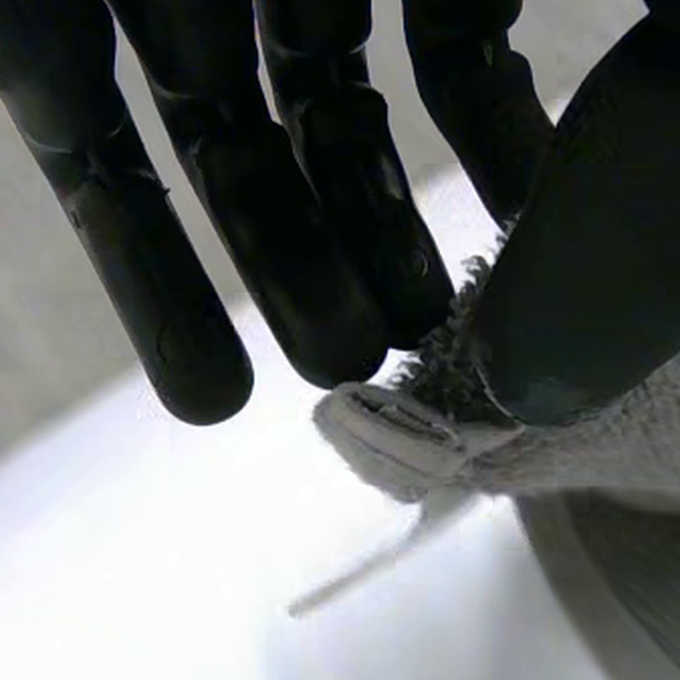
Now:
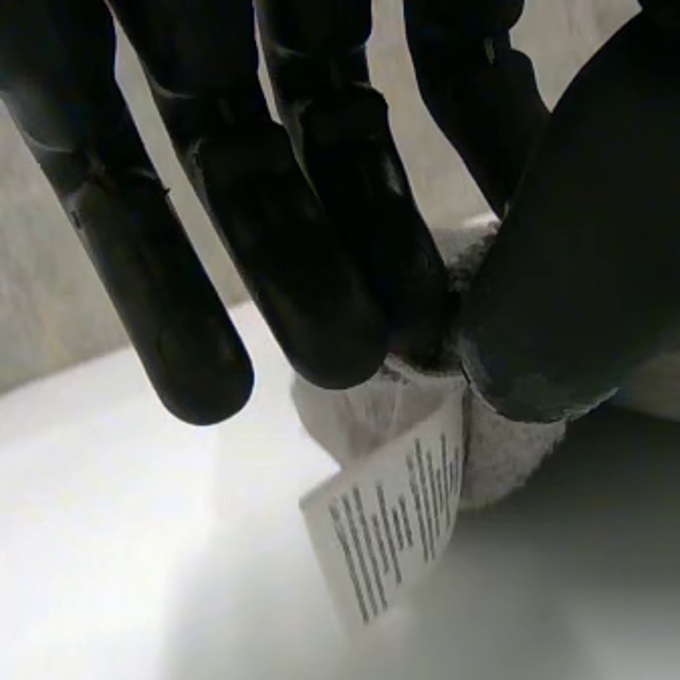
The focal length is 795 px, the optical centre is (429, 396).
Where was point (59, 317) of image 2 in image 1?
[17, 393]
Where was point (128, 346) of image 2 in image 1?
[86, 404]
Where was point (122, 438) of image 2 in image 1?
[121, 510]
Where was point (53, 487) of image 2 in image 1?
[78, 568]
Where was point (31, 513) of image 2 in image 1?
[69, 597]
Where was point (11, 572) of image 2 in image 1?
[77, 655]
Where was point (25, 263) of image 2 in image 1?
out of view
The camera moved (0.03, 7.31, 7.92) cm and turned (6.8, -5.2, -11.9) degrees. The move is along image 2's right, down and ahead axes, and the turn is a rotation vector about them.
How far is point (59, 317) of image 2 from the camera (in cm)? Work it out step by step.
Same point in image 1: (17, 393)
Lens distortion: small
Corrected for the turn = (17, 393) rotated by (-6.8, 5.2, 11.9) degrees = (104, 411)
Disparity in y = 411 - 317 = 94 px
Pixels from centre = 411 - 396 = 15 px
Depth = (focal length * move down - pixels from centre * move ahead) / disparity = (795 * 7.31 - 15 * 7.92) / 94 = (5811.45 - 118.8) / 94 = 5692.65 / 94 = 60.6 cm
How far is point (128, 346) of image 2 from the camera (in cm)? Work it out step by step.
Same point in image 1: (86, 404)
Lens distortion: small
Corrected for the turn = (86, 404) rotated by (-6.8, 5.2, 11.9) degrees = (163, 435)
Disparity in y = 435 - 346 = 89 px
Pixels from centre = 435 - 396 = 39 px
Depth = (focal length * move down - pixels from centre * move ahead) / disparity = (795 * 7.31 - 39 * 7.92) / 89 = (5811.45 - 308.88) / 89 = 5502.57 / 89 = 61.8 cm
